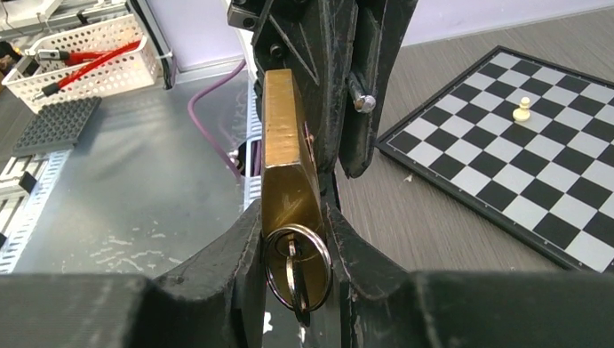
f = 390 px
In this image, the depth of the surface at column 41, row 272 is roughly 0.521 meters.
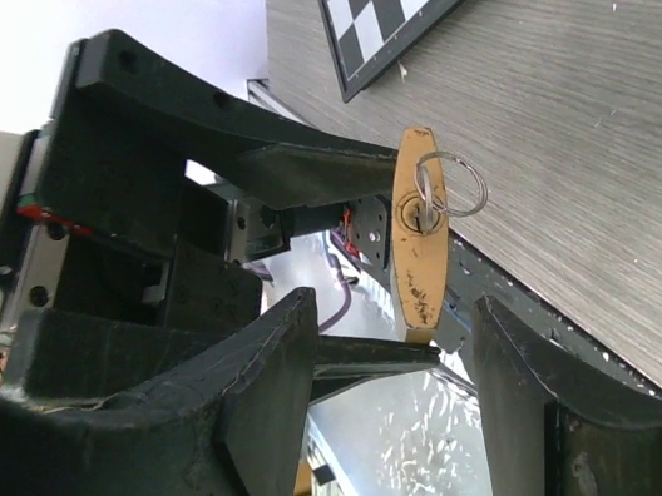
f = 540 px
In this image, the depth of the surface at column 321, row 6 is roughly 0.472 meters.
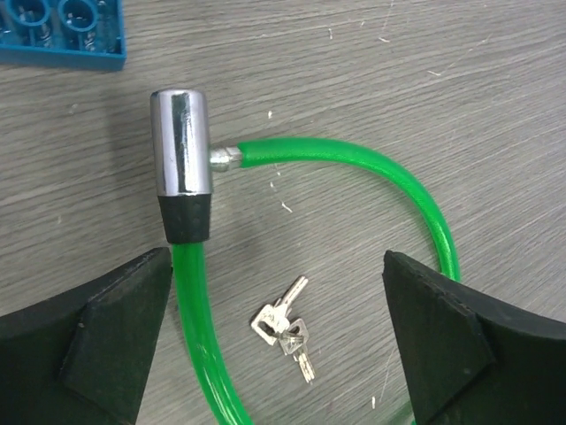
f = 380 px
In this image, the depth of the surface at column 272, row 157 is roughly 0.192 meters.
